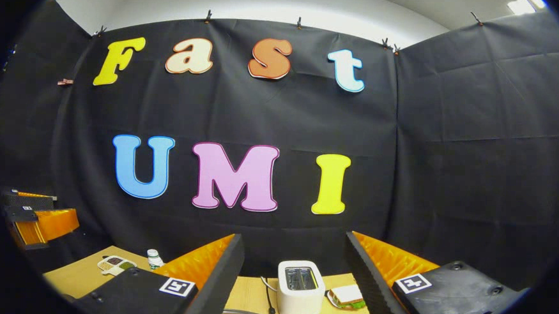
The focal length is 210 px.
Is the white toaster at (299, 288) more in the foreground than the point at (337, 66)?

yes

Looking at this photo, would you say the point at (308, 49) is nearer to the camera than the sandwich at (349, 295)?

no

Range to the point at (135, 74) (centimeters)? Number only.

77.2

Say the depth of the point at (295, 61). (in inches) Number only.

36.7

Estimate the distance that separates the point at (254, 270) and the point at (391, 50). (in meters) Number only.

1.651

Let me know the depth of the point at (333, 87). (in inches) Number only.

37.2

